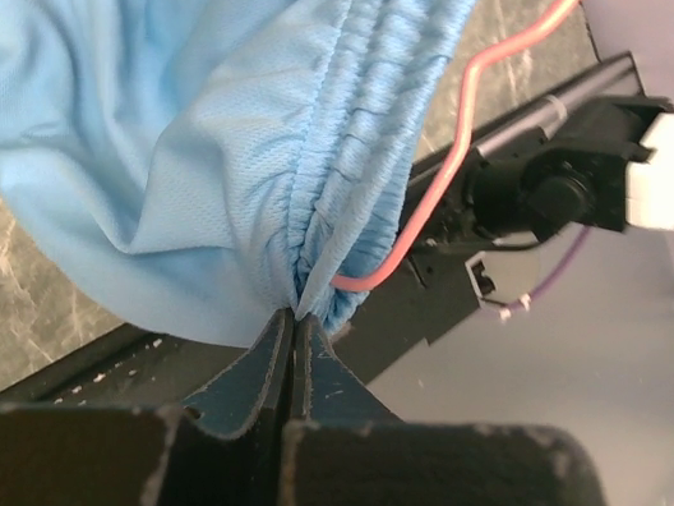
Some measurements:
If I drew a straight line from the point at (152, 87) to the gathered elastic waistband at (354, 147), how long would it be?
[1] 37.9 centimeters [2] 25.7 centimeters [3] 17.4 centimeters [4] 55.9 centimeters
3
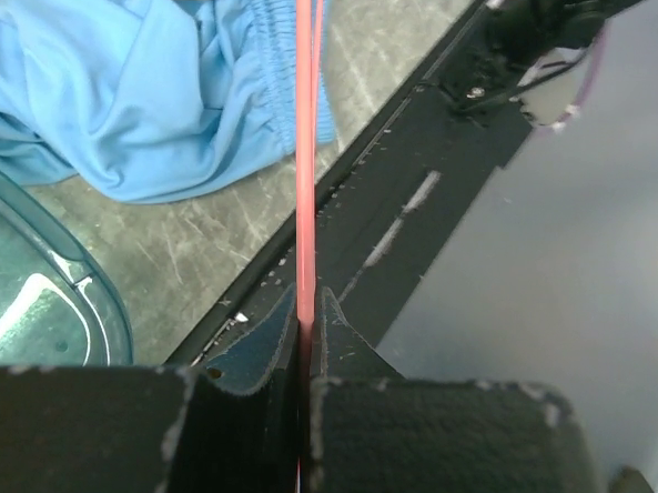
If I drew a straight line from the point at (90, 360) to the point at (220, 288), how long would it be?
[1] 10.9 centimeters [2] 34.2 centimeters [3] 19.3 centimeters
1
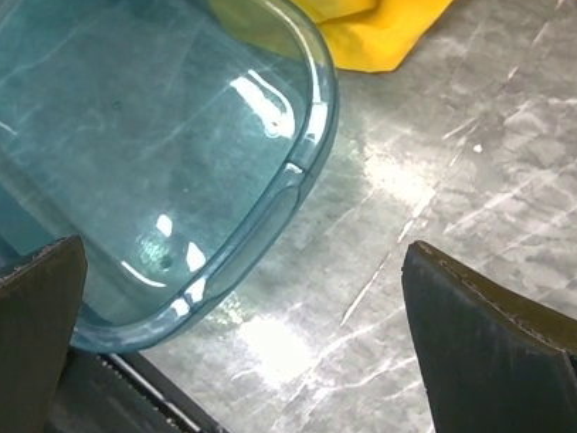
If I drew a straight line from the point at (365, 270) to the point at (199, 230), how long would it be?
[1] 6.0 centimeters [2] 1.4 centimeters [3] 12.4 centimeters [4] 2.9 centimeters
3
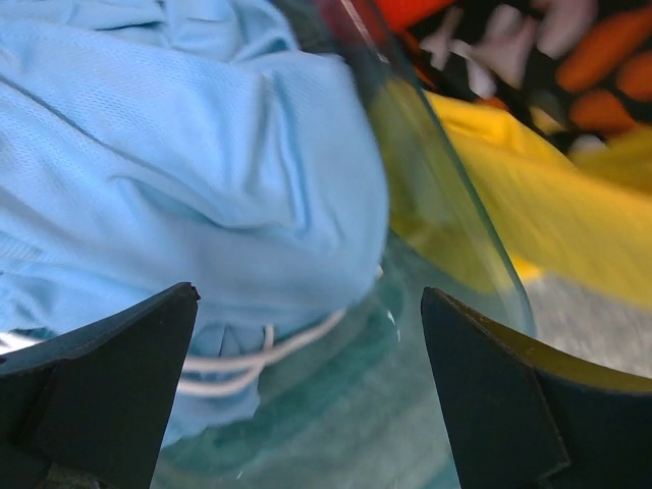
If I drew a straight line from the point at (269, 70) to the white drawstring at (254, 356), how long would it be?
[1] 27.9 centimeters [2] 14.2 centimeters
2
